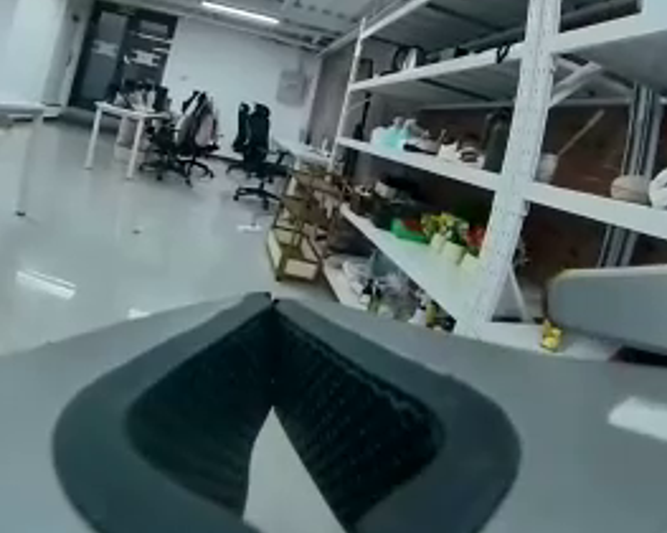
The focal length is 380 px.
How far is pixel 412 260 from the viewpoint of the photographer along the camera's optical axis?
167.1cm

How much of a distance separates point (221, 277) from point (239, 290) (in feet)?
0.556

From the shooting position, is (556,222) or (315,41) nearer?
(556,222)

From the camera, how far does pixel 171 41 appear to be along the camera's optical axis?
4.406 m

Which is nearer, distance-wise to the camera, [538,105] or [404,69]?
[538,105]

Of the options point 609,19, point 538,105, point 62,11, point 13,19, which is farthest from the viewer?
point 62,11

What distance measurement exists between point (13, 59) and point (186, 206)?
330.3 cm

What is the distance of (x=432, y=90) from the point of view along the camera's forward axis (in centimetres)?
205.9

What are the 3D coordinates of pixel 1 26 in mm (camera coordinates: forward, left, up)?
(3063, 4239, 2678)

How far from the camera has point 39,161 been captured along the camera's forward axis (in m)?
3.183

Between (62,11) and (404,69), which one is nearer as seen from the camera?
(404,69)

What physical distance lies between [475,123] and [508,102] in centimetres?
30.5

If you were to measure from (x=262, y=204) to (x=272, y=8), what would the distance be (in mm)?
2770

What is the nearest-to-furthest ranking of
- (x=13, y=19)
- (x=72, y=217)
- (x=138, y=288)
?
(x=138, y=288) → (x=72, y=217) → (x=13, y=19)

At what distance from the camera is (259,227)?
3620 mm

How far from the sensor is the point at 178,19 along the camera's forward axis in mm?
4279

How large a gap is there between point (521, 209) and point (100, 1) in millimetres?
5860

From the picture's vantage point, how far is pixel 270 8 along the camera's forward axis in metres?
4.373

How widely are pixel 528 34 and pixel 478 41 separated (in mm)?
1401

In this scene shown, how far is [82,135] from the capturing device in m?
5.064

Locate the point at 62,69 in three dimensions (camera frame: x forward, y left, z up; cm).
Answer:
(425.9, 404.2, 263.5)

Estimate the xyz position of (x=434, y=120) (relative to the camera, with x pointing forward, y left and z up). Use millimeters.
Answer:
(2612, -757, 996)

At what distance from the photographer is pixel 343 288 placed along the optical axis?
2.364 meters
